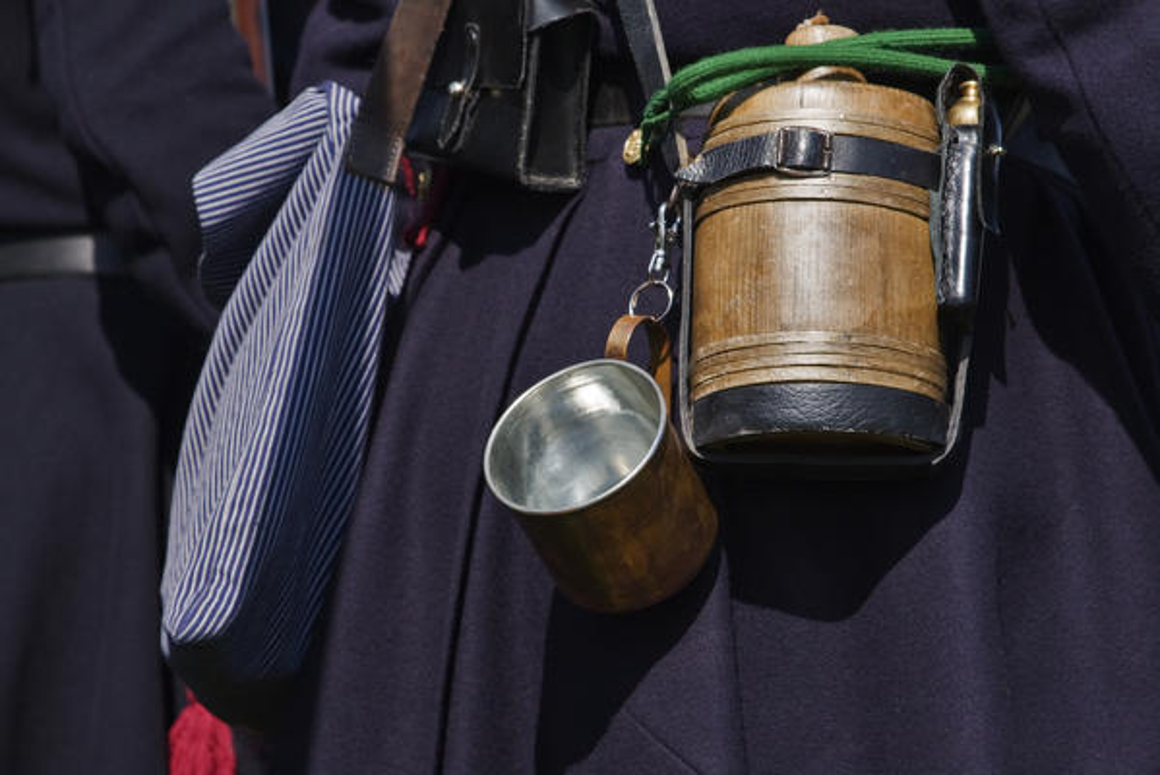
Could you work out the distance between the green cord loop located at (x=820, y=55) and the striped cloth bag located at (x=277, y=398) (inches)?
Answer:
~11.1 in.
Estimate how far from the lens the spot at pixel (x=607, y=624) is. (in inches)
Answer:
~35.1 in.
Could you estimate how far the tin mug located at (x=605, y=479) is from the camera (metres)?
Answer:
~0.906 m.
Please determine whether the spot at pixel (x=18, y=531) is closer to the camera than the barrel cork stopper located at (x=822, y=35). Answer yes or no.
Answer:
No.
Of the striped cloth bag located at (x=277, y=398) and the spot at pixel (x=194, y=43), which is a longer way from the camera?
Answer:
The spot at pixel (x=194, y=43).
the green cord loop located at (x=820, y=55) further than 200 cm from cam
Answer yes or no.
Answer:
No.
